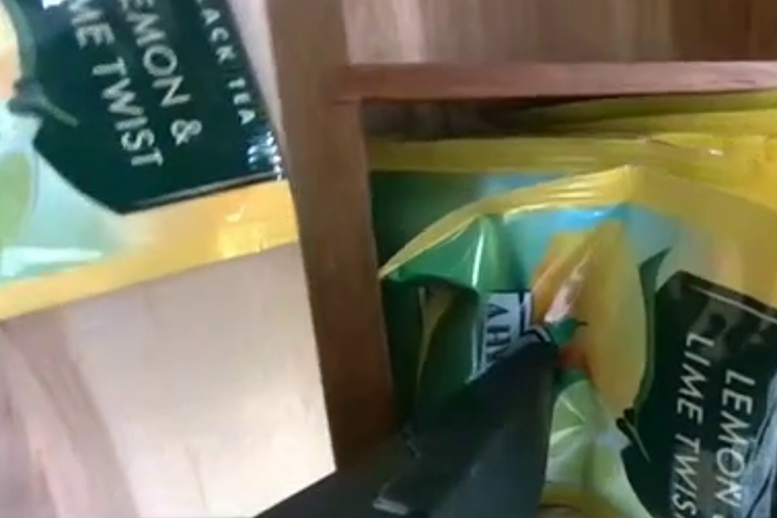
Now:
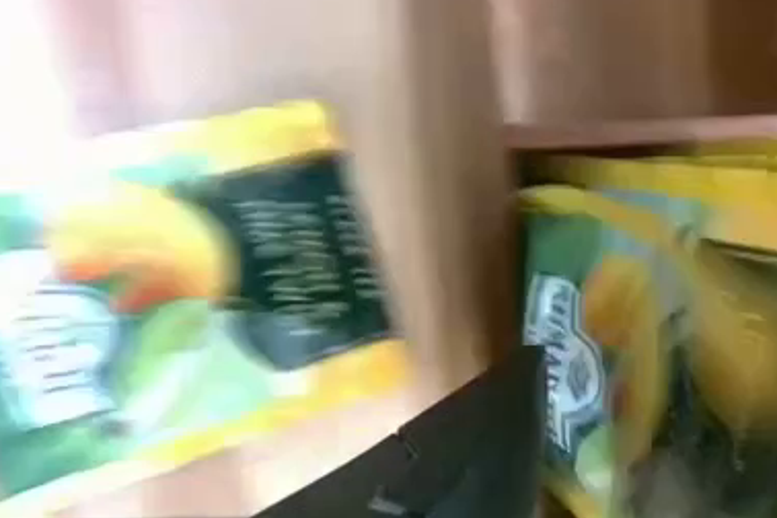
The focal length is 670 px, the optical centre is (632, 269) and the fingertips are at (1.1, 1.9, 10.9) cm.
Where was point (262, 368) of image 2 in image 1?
[94, 205]
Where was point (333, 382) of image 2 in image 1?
[191, 232]
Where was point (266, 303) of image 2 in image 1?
[100, 115]
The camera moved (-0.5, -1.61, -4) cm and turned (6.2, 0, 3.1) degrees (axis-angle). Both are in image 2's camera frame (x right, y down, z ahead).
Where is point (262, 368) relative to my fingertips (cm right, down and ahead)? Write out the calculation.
Match in image 1: (94, 205)
Lens distortion: small
Without the rotation = (94, 205) rotated by (-6.2, 0, -3.1) degrees = (94, 307)
Shift in x = 94 - 262 = -168 px
Pixels from centre = 94 - 632 = -538 px
Depth = (focal length × move right - pixels from centre × move ahead) / shift = (670 × (-0.5) - (-538) × (-4)) / (-168) = (-335 - 2152) / (-168) = -2487 / (-168) = 14.8 cm
Right of the camera = (x - centre x) × depth / focal length = (262 - 632) × 14.8 / 670 = -8.2 cm
Down from the camera = (y - centre y) × depth / focal length = (368 - 269) × 14.8 / 670 = 2.2 cm
Offset = (right, down, depth) - fingertips = (-8.2, 2.2, 14.8) - (1.1, 1.9, 10.9) = (-9.3, 0.3, 3.9) cm
Between the fingers? no
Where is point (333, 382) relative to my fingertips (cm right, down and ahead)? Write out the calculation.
Match in image 1: (191, 232)
Lens distortion: small
Without the rotation = (191, 232) rotated by (-6.2, 0, -3.1) degrees = (191, 329)
Shift in x = 191 - 333 = -142 px
Pixels from centre = 191 - 632 = -441 px
Depth = (focal length × move right - pixels from centre × move ahead) / shift = (670 × (-0.5) - (-441) × (-4)) / (-142) = (-335 - 1764) / (-142) = -2099 / (-142) = 14.8 cm
Right of the camera = (x - centre x) × depth / focal length = (333 - 632) × 14.8 / 670 = -6.6 cm
Down from the camera = (y - centre y) × depth / focal length = (382 - 269) × 14.8 / 670 = 2.5 cm
Offset = (right, down, depth) - fingertips = (-6.6, 2.5, 14.8) - (1.1, 1.9, 10.9) = (-7.7, 0.6, 3.9) cm
Between the fingers? no
